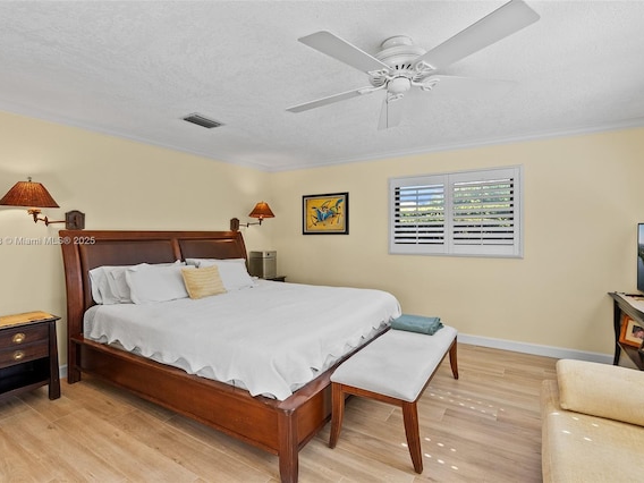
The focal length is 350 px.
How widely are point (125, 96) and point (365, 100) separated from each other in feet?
6.42

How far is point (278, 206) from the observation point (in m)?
5.78

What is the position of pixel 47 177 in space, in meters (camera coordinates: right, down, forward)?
(-2.55, -0.59, 3.13)

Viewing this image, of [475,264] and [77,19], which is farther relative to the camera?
[475,264]

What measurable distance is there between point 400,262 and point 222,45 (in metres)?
3.42

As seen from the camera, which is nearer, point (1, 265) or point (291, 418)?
point (291, 418)

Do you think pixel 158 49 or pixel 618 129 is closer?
pixel 158 49

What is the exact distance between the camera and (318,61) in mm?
2205

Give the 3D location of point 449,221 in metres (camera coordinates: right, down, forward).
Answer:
(1.57, -0.24, 4.31)

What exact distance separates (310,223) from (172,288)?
253 cm

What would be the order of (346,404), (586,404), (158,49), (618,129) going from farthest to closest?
1. (618,129)
2. (346,404)
3. (158,49)
4. (586,404)

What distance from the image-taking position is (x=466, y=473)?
6.59 ft

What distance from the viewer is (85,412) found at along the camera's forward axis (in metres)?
2.61

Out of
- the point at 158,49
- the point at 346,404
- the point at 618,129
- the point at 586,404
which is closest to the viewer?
the point at 586,404

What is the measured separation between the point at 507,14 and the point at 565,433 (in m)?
1.77

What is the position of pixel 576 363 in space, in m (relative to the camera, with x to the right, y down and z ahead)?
(1.37, 0.66, 1.90)

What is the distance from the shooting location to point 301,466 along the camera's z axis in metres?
2.05

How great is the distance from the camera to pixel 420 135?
3.91 metres

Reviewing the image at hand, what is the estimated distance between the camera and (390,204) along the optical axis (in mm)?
4699

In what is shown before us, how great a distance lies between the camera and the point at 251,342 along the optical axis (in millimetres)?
2122

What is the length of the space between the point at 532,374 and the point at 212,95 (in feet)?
12.6

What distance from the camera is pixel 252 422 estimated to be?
204cm

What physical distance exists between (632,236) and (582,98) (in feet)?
5.13
